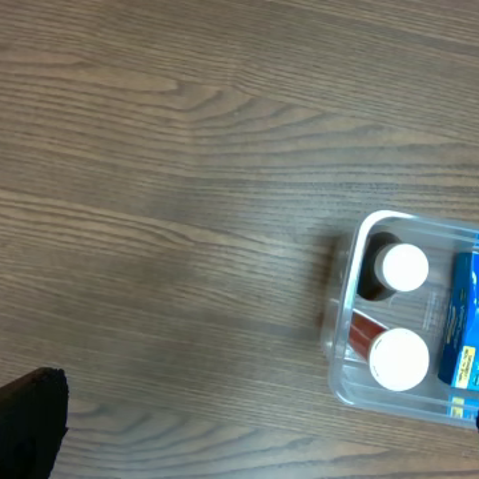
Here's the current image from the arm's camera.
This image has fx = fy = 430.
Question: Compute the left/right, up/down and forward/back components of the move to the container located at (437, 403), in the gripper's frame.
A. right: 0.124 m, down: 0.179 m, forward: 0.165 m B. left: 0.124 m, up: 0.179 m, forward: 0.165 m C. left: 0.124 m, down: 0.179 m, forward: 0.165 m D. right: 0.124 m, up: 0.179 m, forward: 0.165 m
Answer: A

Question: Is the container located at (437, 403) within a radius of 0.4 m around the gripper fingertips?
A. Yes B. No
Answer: A

